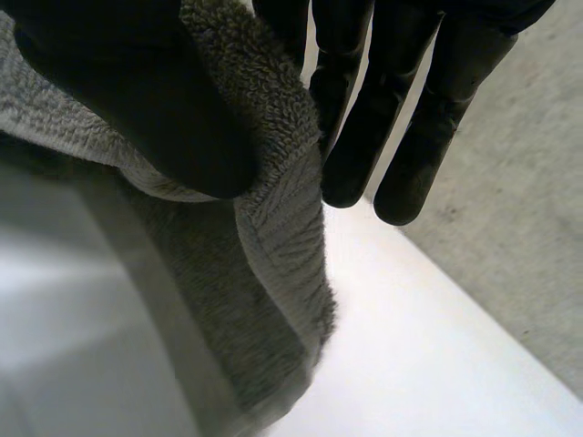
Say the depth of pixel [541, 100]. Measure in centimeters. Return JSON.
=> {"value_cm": 48.3}
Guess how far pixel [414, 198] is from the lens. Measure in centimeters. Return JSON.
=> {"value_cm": 12.1}
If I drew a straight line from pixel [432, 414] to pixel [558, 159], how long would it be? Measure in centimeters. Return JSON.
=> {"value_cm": 38.1}
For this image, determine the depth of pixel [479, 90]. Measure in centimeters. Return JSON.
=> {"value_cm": 51.9}
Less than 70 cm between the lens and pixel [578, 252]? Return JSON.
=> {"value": true}
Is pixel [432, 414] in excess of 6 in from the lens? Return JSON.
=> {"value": true}
